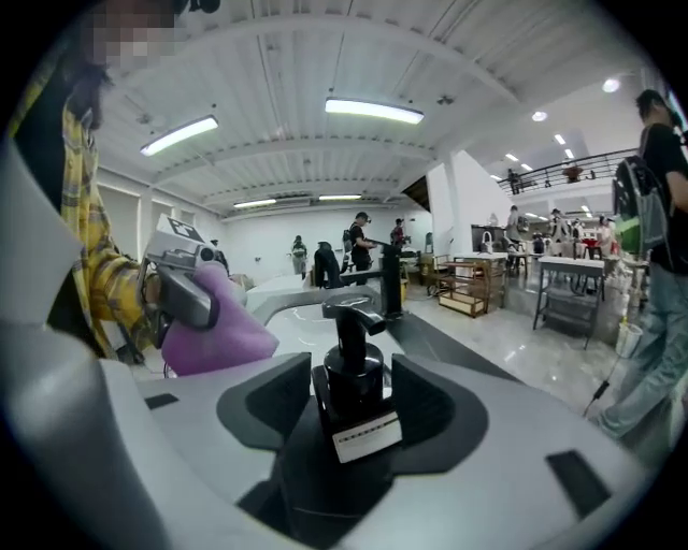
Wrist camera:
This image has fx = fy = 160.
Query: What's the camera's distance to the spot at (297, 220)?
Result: about 5.057 m
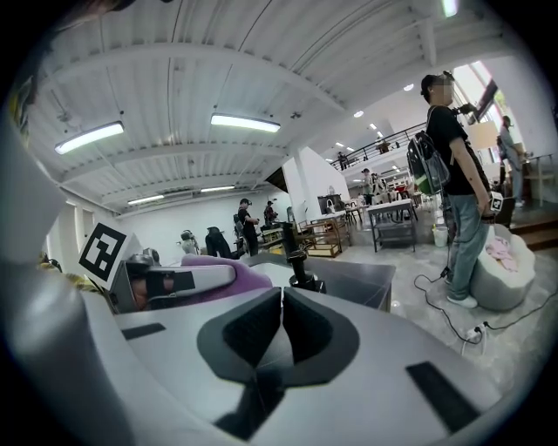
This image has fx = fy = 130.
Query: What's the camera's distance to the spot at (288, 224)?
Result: about 0.588 m
